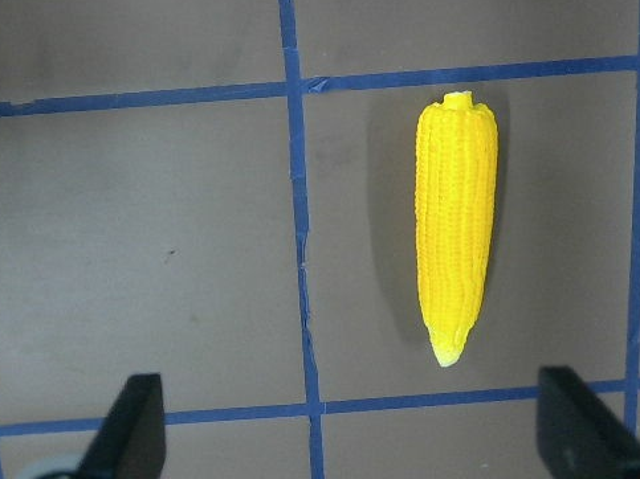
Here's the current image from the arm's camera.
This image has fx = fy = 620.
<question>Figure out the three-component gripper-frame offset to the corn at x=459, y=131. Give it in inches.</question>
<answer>right by 3.3 inches, up by 2.1 inches, forward by 8.8 inches</answer>
